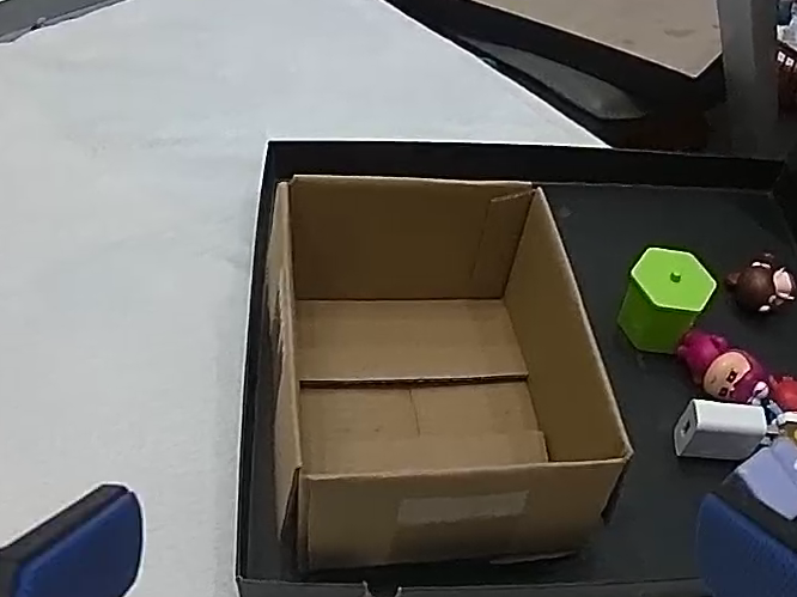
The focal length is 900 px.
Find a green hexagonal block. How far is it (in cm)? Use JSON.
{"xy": [664, 299], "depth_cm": 53.7}
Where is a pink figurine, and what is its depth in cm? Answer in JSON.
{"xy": [722, 371], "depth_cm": 52.7}
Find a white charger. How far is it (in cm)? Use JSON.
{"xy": [716, 431], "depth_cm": 49.2}
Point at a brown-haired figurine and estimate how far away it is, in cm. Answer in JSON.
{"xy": [764, 285], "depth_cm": 58.6}
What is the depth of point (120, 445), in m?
0.479
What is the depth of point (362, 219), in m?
0.518
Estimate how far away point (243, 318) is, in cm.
55.7
